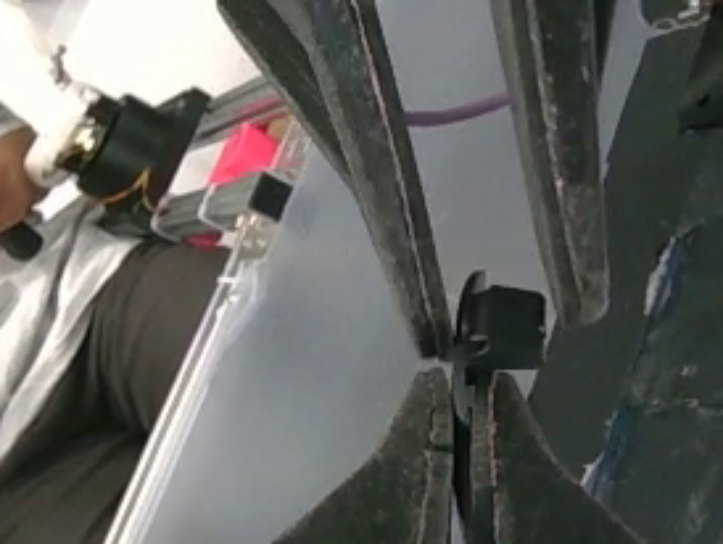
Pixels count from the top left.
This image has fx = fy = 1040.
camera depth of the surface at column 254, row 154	34 inches
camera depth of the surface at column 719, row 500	12 inches
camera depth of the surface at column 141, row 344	38 inches
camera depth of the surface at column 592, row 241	5 inches
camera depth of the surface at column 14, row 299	41 inches
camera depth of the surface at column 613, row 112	18 inches
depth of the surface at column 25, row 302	41 inches
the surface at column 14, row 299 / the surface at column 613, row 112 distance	29 inches
